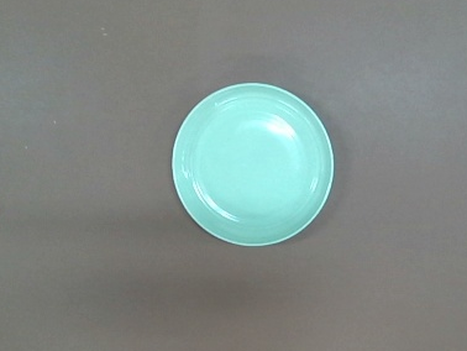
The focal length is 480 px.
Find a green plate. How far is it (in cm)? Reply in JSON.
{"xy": [252, 163], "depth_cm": 60.5}
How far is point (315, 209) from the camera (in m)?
0.593
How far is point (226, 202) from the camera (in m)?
0.614
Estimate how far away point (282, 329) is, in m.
0.649
